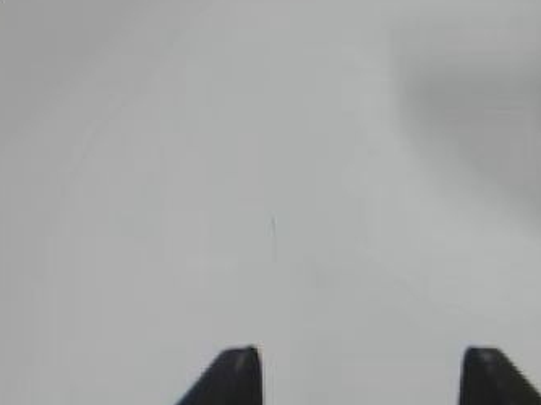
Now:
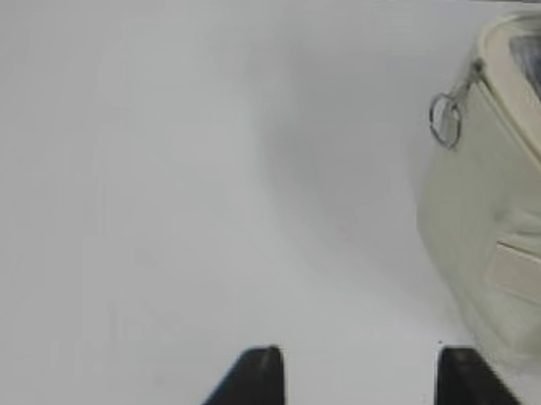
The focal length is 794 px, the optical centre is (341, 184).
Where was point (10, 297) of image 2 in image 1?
[185, 216]
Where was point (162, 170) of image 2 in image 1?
[309, 117]
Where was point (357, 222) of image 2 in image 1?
[489, 158]
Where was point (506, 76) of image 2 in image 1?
out of view
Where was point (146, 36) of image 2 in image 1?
[290, 10]
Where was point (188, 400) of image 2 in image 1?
[341, 299]
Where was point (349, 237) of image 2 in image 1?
[482, 170]
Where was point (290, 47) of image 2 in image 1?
[421, 15]
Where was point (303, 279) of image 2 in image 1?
[441, 204]
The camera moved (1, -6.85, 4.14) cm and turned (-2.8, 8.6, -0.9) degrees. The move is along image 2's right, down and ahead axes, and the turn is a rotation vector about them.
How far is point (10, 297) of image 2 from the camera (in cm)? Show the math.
In image 1: (185, 216)
Lens distortion: small
With the camera's turn undone = (185, 216) rotated by (2.8, -8.6, 0.9) degrees = (56, 174)
Disparity in y = 174 − 297 = -123 px
Pixels from centre = 174 − 184 = -10 px
Depth = (focal length × move down − pixels from centre × move ahead) ÷ disparity = (794 × (-6.85) − (-10) × 4.14) ÷ (-123) = (-5438.9 − (-41.4)) ÷ (-123) = -5397.5 ÷ (-123) = 43.9 cm
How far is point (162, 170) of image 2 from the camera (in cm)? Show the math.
In image 1: (309, 117)
Lens distortion: small
With the camera's turn undone = (309, 117) rotated by (2.8, -8.6, 0.9) degrees = (189, 75)
Disparity in y = 75 − 170 = -95 px
Pixels from centre = 75 − 184 = -109 px
Depth = (focal length × move down − pixels from centre × move ahead) ÷ disparity = (794 × (-6.85) − (-109) × 4.14) ÷ (-95) = (-5438.9 − (-451.26)) ÷ (-95) = -4987.64 ÷ (-95) = 52.5 cm
